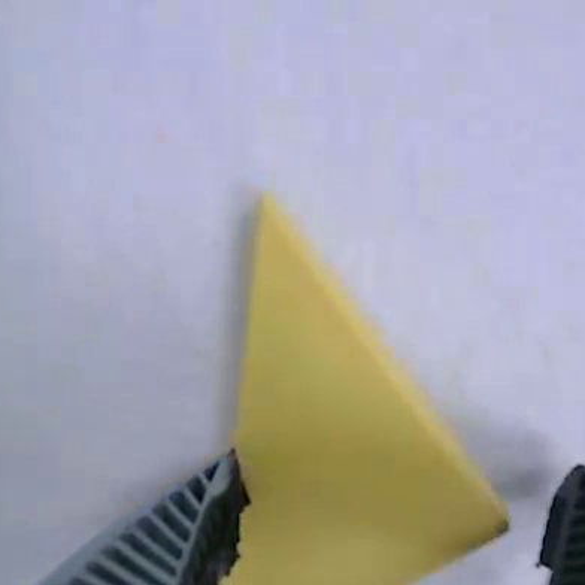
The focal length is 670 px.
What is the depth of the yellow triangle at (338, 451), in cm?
11.9
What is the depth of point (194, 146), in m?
0.11
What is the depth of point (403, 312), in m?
0.12
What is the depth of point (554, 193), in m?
0.11
